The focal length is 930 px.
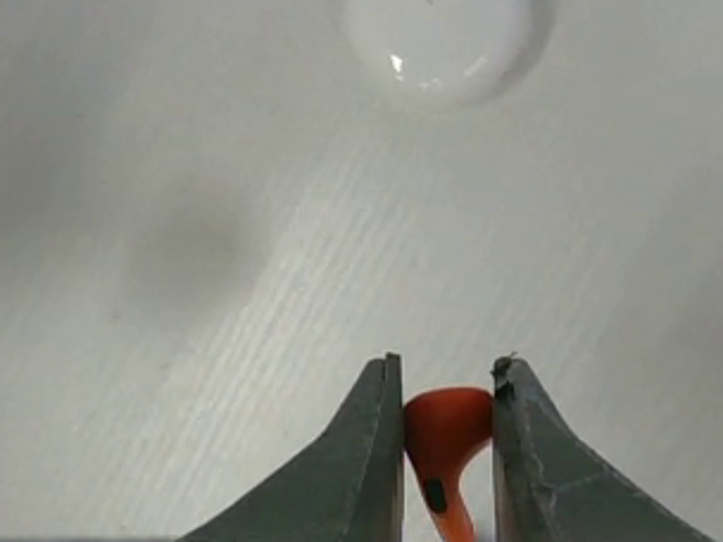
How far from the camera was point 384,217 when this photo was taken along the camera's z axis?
0.26 meters

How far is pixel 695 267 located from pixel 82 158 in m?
0.17

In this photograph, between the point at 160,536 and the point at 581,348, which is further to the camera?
the point at 160,536

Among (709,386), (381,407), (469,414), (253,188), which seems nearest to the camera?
(381,407)

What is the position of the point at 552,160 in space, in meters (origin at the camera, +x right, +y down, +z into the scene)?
(0.052, -0.030, 0.246)

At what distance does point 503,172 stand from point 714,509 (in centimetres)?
10.7

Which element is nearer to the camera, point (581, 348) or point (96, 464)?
point (581, 348)

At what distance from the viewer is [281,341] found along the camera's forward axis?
0.27m

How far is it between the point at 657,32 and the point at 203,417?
0.17 meters

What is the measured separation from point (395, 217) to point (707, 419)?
100 mm

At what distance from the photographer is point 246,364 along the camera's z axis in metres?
0.27

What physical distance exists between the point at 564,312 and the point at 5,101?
17.2cm

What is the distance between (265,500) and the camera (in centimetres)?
9.1

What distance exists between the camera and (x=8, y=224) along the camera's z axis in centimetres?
28.1

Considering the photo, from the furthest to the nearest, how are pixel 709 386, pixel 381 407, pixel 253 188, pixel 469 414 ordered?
pixel 253 188 → pixel 709 386 → pixel 469 414 → pixel 381 407

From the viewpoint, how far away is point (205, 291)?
0.27 m

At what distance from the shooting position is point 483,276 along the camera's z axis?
0.25m

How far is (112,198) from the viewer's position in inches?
10.80

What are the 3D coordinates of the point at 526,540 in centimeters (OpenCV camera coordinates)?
(1.4, 2.3, 7.9)

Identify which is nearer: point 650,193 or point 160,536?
point 650,193

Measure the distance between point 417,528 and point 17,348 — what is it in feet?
0.42

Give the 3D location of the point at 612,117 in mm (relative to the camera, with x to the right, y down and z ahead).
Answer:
(67, -41, 242)

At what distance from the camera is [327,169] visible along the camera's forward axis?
260 millimetres
